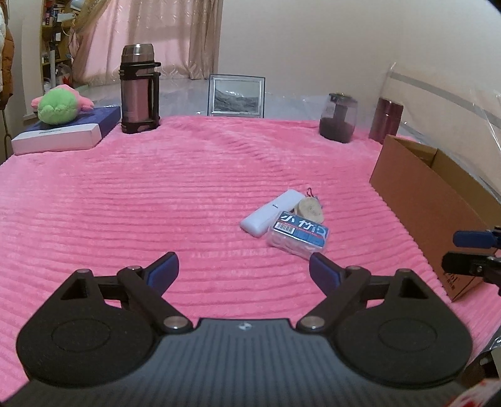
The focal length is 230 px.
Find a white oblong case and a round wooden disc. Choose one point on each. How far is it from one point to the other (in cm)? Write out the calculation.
White oblong case: at (271, 213), depth ≈ 37.2 cm
Round wooden disc: at (310, 209), depth ≈ 36.9 cm
Offset in the image plane ≈ 6.3 cm
Depth offset = 37.2 - 36.9 = 0.3 cm
Total distance = √(offset in the image plane² + depth offset²) = √(6.3² + 0.3²) = 6.3 cm
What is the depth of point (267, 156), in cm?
54.8
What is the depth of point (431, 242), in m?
0.301
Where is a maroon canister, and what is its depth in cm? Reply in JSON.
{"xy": [385, 120], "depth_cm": 74.6}
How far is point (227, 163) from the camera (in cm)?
52.3
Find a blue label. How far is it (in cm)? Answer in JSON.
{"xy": [299, 235], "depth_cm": 31.1}
